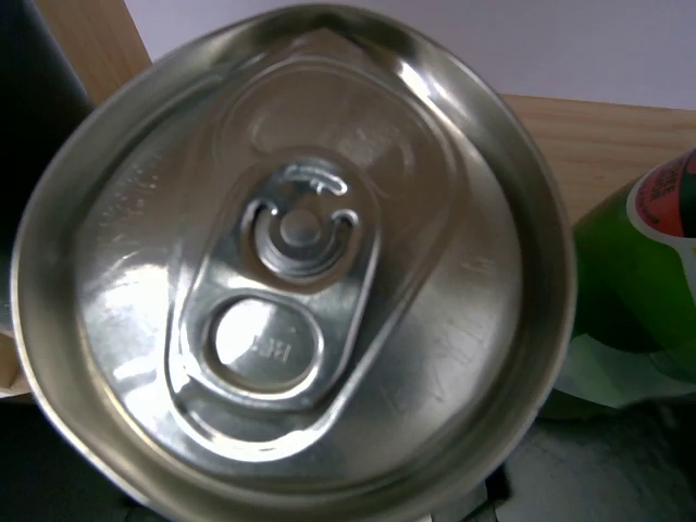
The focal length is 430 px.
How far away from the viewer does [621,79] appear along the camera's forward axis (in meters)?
0.352

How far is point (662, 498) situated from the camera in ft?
0.117

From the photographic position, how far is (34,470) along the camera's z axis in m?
0.052

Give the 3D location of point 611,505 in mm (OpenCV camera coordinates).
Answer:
(26, 24, 42)

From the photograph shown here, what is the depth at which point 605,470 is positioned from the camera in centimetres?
4.3

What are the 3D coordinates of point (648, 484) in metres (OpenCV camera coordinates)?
(0.027, 0.019, 0.037)

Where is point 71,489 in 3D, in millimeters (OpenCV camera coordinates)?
(-38, 31, 59)

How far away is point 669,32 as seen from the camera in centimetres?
32.8

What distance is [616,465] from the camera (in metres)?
0.041

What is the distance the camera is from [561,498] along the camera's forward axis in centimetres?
5.1

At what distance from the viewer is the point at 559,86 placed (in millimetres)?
362

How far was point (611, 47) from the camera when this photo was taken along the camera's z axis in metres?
0.337

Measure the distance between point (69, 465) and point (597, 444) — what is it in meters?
0.065
